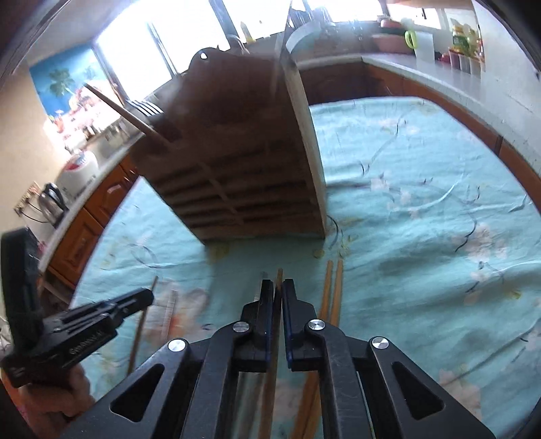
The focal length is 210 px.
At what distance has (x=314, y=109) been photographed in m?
0.375

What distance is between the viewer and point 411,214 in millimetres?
161

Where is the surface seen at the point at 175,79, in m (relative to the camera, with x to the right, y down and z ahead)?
(-0.855, -1.314, 1.289)

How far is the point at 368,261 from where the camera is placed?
151mm

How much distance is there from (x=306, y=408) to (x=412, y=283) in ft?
0.375

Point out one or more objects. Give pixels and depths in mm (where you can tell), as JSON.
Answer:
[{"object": "metal chopstick", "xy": [263, 277]}, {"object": "slatted wooden utensil holder", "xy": [243, 169], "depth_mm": 137}]

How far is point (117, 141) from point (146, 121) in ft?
5.578

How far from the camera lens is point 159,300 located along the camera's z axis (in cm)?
19.4

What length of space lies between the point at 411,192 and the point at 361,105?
0.271 metres

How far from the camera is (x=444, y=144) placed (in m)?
0.205

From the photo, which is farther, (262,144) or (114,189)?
(114,189)

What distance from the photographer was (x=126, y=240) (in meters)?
0.301

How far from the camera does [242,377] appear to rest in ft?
0.404

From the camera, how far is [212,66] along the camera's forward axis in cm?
12.6

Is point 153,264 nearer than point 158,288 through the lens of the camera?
No

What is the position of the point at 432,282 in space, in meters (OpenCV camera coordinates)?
(0.117, 0.038, 0.119)

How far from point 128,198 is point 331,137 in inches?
19.24

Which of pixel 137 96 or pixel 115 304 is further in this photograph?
pixel 137 96
